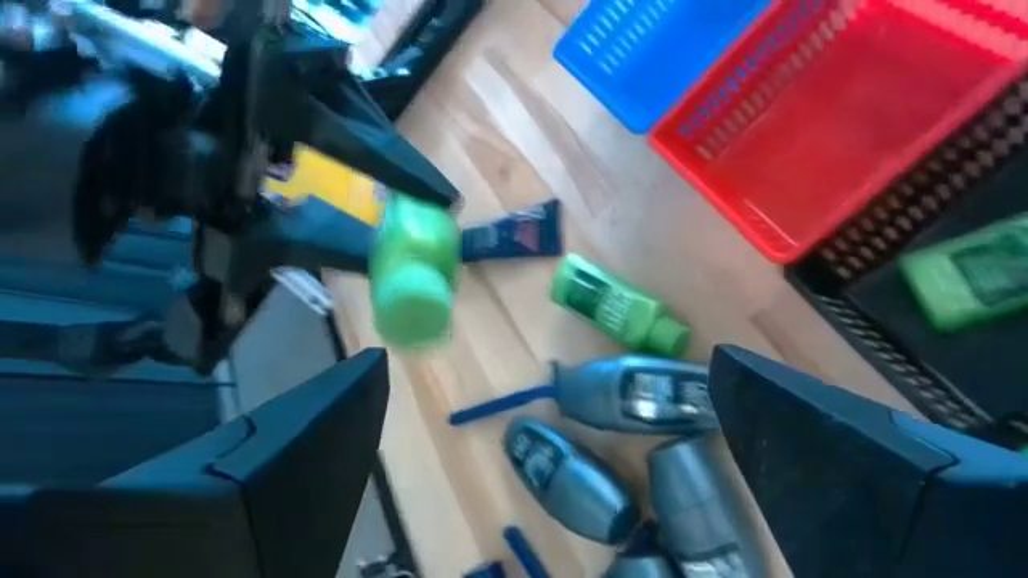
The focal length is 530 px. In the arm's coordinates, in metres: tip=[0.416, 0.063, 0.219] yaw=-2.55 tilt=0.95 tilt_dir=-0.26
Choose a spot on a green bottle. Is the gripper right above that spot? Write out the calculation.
Green bottle: pixel (627, 312)
Spot straight below the gripper: (827, 418)
Gap right in the picture ≈ -0.093 m
Gap up in the picture ≈ 0.066 m
Picture right, in the arm's axes = (cos(yaw), sin(yaw)) = (cos(-2.55), sin(-2.55)) = (-0.830, -0.558)
Picture up, in the arm's axes = (-sin(yaw), cos(yaw)) = (0.558, -0.830)
Move = gap right × picture right + gap up × picture up = -0.093 × (-0.830, -0.558) + 0.066 × (0.558, -0.830) = (0.114, -0.003) m
Target = tip + move = (0.416, 0.063) + (0.114, -0.003) = (0.530, 0.060) m
Distance to move = √(0.114² + (-0.003)²) = 0.114 m
Lined up (within 0.02 m)? 0.114 ≥ 0.02, so no
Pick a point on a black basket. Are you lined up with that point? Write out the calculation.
Black basket: pixel (961, 190)
Spot straight below the gripper: (827, 418)
Gap right in the picture ≈ 0.074 m
Gap up in the picture ≈ 0.102 m
Picture right, in the arm's axes = (cos(yaw), sin(yaw)) = (cos(-2.55), sin(-2.55)) = (-0.830, -0.558)
Picture up, in the arm's axes = (-sin(yaw), cos(yaw)) = (0.558, -0.830)
Move = gap right × picture right + gap up × picture up = 0.074 × (-0.830, -0.558) + 0.102 × (0.558, -0.830) = (-0.005, -0.126) m
Target = tip + move = (0.416, 0.063) + (-0.005, -0.126) = (0.411, -0.063) m
Distance to move = √((-0.005)² + (-0.126)²) = 0.126 m
Lined up (within 0.02 m)? 0.126 ≥ 0.02, so no
